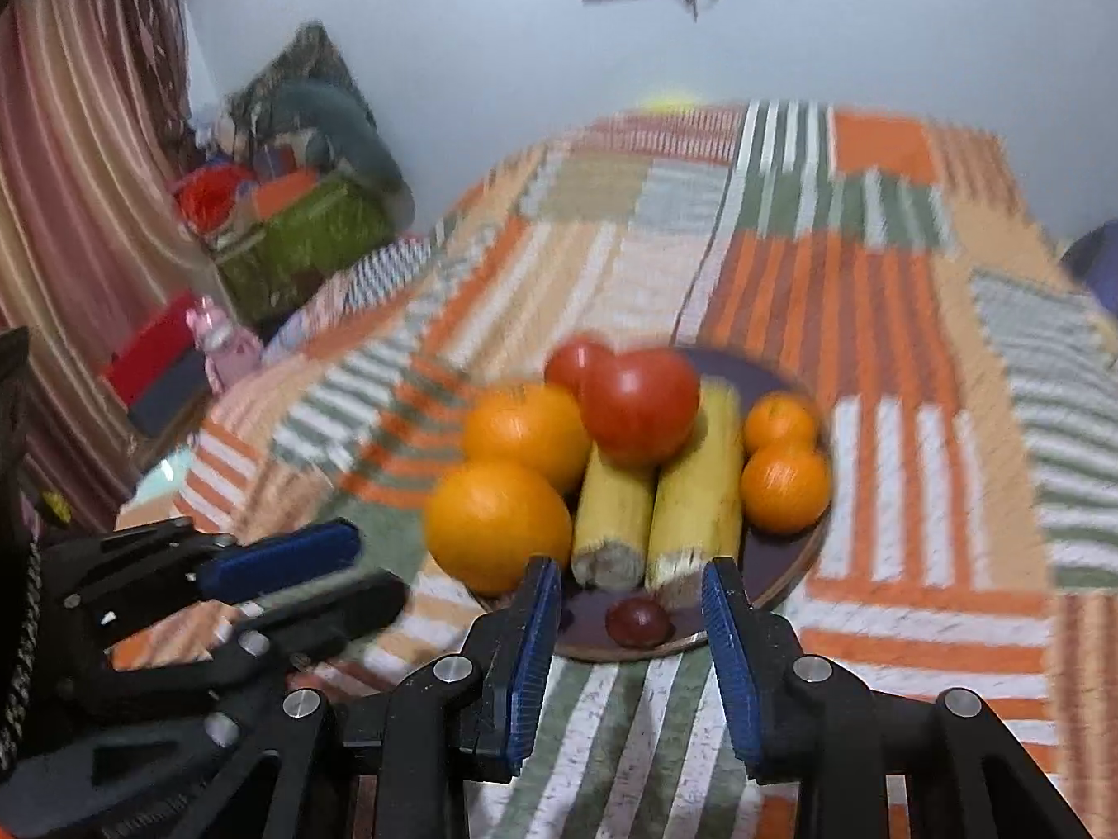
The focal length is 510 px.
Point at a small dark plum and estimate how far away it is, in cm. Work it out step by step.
Location: (637, 619)
Endpoints: (605, 622), (672, 622)
Apparent span = 672 - 605 = 67 px
True span ≈ 2.5 cm
Distance = focal length * true span / apparent span = 510 * 2.5 / 67 = 19.0 cm
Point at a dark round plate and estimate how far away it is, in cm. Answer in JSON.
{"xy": [795, 563], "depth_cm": 19.1}
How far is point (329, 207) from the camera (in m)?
1.214
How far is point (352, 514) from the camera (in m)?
0.295
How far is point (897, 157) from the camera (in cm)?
41.5
